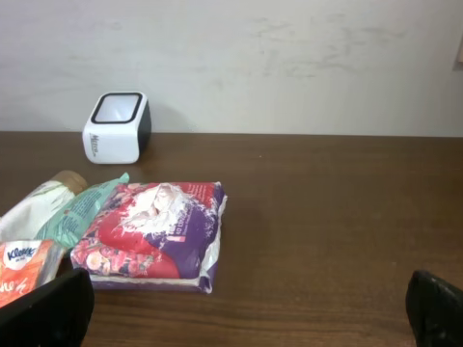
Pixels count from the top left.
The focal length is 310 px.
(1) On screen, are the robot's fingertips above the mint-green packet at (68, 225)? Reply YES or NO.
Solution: NO
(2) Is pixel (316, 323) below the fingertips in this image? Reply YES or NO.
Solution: YES
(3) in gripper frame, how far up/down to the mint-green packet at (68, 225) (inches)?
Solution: 4.1 in down
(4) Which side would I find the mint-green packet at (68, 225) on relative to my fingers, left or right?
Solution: left
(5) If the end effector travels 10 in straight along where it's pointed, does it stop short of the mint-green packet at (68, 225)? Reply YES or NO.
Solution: NO
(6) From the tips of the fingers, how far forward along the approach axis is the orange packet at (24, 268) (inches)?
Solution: 5.3 in
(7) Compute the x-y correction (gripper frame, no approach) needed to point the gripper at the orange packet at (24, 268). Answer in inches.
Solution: 7.5 in left, then 4.5 in down
